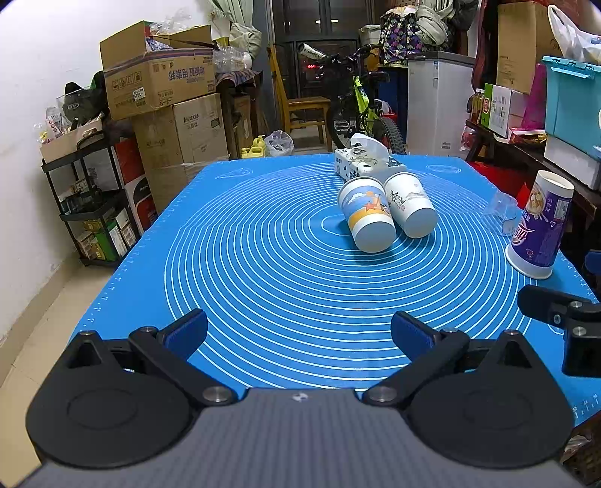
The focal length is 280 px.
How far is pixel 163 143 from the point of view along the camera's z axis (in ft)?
3.216

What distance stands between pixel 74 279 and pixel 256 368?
4.347 ft

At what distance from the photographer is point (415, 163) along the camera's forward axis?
1.984 ft

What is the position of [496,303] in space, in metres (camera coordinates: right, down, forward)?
(0.212, 0.063, 0.247)

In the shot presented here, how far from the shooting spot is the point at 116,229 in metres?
1.017

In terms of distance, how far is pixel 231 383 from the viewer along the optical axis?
0.209m

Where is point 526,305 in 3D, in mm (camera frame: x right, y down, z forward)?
(126, 34, 118)

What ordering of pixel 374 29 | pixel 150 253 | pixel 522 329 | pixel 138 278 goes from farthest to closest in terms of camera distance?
pixel 374 29, pixel 150 253, pixel 138 278, pixel 522 329

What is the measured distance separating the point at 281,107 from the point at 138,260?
6.381 feet

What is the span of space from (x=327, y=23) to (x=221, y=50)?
2.095 metres

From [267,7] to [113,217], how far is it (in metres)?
2.134

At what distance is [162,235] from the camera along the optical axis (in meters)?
0.409

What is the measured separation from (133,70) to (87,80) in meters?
0.489

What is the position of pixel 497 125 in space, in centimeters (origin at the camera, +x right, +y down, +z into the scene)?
(81.7, -50.1, 87.9)

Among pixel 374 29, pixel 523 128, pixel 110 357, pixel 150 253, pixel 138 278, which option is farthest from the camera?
pixel 374 29

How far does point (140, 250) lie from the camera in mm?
378

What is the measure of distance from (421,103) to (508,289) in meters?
1.689

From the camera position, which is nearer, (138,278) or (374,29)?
(138,278)

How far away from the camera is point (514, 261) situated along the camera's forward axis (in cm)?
28.9

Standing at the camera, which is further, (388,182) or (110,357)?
(388,182)

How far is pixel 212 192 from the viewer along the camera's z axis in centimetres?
53.0

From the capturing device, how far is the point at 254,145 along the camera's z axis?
174.9 cm
